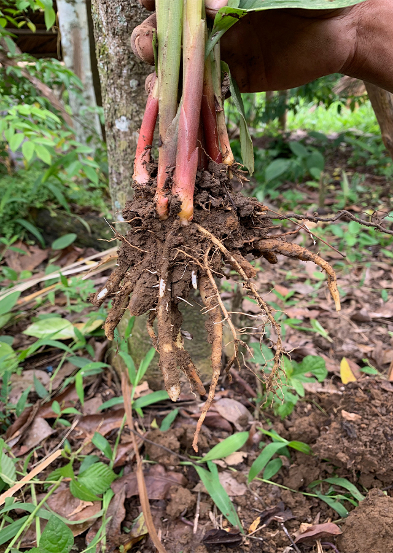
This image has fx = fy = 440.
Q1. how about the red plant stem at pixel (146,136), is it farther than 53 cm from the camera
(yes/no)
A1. No.

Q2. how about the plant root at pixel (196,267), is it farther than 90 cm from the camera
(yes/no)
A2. No.

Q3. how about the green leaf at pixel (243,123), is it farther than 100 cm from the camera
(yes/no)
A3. No.

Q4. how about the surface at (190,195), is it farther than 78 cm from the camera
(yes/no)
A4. No.

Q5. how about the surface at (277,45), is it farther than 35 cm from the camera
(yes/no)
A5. Yes.

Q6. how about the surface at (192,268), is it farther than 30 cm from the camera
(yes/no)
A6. Yes.

